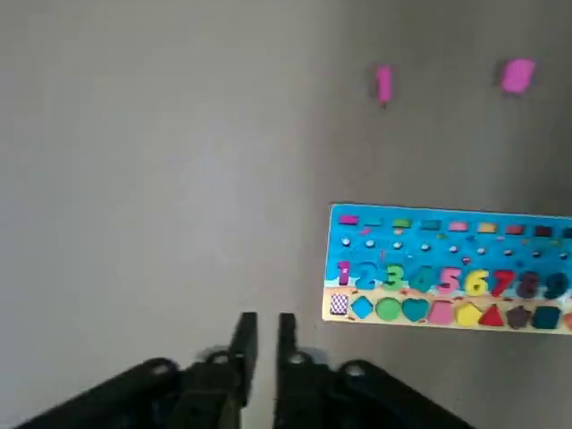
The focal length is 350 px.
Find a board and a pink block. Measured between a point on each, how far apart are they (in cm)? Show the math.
Board: pixel (406, 265), depth ≈ 48.0 cm
Pink block: pixel (519, 71), depth ≈ 39.9 cm
Offset in the image plane ≈ 25.9 cm
Depth offset = 48.0 − 39.9 = 8.1 cm
Straight-line distance = √(offset in the image plane² + depth offset²) = √(25.9² + 8.1²) = 27.1 cm
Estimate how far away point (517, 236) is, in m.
0.46
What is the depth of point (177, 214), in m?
0.47
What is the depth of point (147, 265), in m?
0.50
